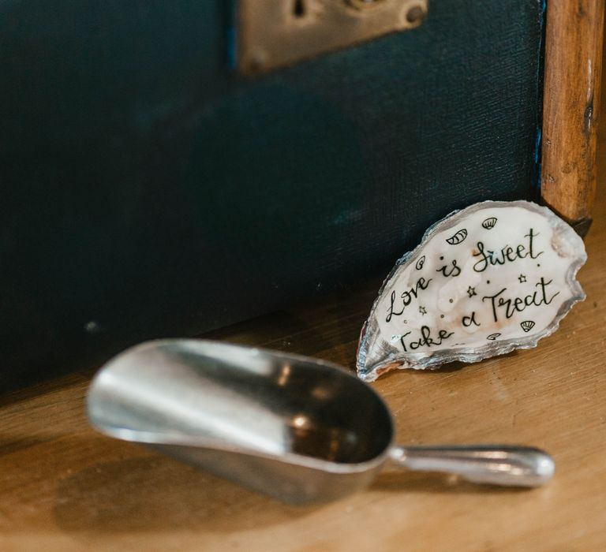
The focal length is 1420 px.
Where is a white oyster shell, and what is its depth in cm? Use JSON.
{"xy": [475, 289], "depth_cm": 54.5}
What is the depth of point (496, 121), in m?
0.551
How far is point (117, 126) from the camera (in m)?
0.480
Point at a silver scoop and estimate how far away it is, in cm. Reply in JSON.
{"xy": [277, 422], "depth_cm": 49.8}
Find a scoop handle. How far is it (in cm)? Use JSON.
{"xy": [480, 462], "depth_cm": 48.3}
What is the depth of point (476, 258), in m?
0.544
